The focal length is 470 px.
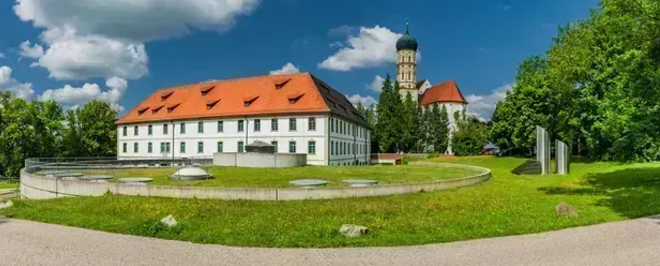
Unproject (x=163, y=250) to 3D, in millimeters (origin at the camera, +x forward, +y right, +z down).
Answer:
(9585, -3458, 2423)

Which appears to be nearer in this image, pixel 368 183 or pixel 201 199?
pixel 201 199

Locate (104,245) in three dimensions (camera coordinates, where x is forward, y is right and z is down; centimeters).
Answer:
(992, -489, 243)

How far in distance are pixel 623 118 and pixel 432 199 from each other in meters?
12.9

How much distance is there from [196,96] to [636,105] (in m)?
48.2

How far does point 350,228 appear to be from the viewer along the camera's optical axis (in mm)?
10796

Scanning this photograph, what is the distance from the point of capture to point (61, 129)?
6056 cm

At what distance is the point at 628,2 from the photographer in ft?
59.8

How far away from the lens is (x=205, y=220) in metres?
13.1

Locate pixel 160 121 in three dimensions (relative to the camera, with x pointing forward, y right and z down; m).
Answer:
(58.06, -21.43, -1.44)

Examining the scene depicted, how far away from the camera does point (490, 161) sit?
55.0 metres

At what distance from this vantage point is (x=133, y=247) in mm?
9774

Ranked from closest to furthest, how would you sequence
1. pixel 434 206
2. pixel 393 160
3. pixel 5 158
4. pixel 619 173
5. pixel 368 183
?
pixel 434 206, pixel 368 183, pixel 619 173, pixel 5 158, pixel 393 160

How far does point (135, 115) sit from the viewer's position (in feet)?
203

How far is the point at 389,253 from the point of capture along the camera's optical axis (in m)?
9.39

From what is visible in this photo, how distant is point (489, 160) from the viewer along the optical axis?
188ft

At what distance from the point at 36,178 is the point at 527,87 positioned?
49.4 m

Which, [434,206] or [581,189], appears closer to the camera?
[434,206]

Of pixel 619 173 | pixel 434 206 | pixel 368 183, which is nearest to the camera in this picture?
pixel 434 206

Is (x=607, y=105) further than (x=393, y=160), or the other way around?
(x=393, y=160)

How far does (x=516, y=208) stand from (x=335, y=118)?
3573 centimetres

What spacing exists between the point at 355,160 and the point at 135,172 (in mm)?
33406

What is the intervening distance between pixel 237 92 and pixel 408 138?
35089 millimetres
